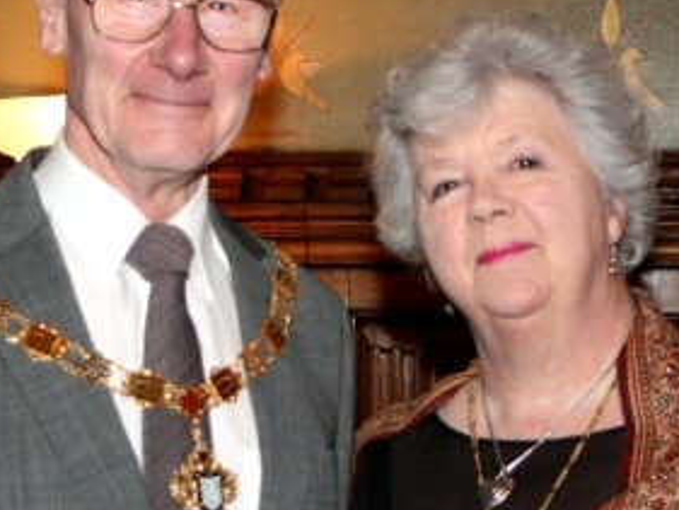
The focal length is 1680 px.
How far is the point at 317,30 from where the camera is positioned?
368cm

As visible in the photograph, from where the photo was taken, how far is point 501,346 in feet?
6.40

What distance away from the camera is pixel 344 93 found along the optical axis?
145 inches

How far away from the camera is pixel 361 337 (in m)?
3.39

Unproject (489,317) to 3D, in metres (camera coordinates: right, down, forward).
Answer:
(0.17, 0.07, 1.91)

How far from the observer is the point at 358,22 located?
3.67m

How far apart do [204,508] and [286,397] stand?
0.72 ft

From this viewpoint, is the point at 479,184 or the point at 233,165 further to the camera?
the point at 233,165

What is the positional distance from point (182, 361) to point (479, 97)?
19.2 inches

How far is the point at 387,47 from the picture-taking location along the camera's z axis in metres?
3.66

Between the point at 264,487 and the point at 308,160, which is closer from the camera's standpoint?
the point at 264,487

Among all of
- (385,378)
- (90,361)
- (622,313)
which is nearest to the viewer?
(90,361)

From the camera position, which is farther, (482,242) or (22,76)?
(22,76)

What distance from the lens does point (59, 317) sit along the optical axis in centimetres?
164

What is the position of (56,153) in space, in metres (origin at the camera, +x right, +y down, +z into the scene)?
(-0.29, -0.11, 1.75)

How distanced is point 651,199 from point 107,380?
71cm

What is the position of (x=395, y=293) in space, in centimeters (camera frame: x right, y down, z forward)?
(11, 8, 335)

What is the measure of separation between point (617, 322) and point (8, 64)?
2.13m

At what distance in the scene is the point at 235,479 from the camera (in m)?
1.68

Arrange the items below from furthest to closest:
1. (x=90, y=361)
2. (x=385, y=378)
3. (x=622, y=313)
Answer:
(x=385, y=378)
(x=622, y=313)
(x=90, y=361)

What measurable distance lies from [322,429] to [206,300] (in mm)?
191

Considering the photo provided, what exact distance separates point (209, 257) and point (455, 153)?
0.32 metres

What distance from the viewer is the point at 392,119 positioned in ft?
6.59
